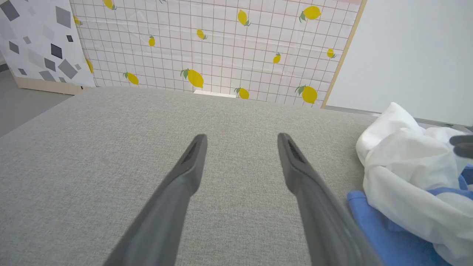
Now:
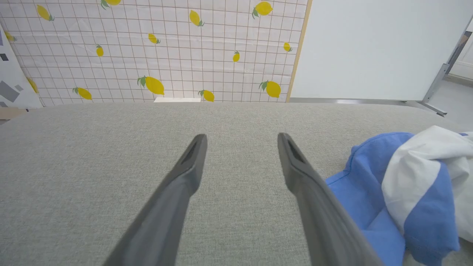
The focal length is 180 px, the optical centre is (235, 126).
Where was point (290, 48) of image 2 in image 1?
[334, 55]
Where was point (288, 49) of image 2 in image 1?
[331, 55]
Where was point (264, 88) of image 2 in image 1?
[299, 93]
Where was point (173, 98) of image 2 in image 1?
[210, 92]
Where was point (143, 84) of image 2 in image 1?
[185, 76]
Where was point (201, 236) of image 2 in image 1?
[251, 218]
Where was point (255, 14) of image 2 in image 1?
[303, 18]
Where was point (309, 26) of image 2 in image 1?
[356, 34]
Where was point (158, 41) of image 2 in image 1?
[205, 37]
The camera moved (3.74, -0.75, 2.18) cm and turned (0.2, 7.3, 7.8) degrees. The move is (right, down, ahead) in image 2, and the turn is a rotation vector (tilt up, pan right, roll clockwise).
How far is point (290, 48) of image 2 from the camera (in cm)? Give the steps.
In image 1: (334, 55)
Lens distortion: small
With the camera's turn undone = (334, 55) rotated by (-0.2, -7.3, -7.8) degrees = (296, 49)
Shift in x = 296 - 290 = 6 px, too small to triangulate
Depth by eye ≈ 83.0 cm
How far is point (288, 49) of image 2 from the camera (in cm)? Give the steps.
In image 1: (331, 55)
Lens distortion: small
With the camera's turn undone = (331, 55) rotated by (-0.2, -7.3, -7.8) degrees = (294, 49)
Shift in x = 294 - 288 = 6 px, too small to triangulate
Depth by eye ≈ 83.0 cm
